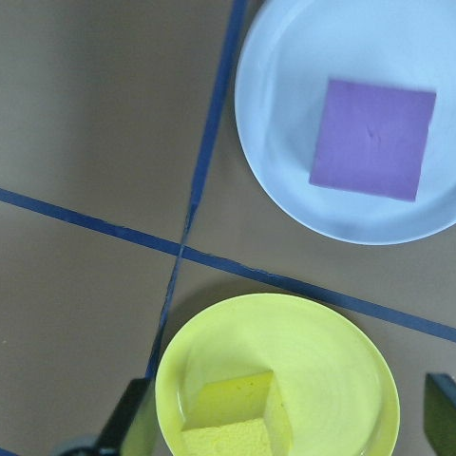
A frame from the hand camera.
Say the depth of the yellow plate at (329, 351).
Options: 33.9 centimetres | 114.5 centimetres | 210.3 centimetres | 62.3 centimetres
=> 33.9 centimetres
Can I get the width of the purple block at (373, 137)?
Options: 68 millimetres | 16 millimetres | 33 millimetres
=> 68 millimetres
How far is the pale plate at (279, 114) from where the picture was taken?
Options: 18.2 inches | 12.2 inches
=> 12.2 inches
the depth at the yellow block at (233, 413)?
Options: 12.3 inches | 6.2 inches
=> 12.3 inches
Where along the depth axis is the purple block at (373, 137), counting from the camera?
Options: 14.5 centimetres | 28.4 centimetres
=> 28.4 centimetres
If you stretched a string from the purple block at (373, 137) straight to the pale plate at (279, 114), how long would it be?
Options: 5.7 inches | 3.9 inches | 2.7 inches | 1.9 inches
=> 2.7 inches
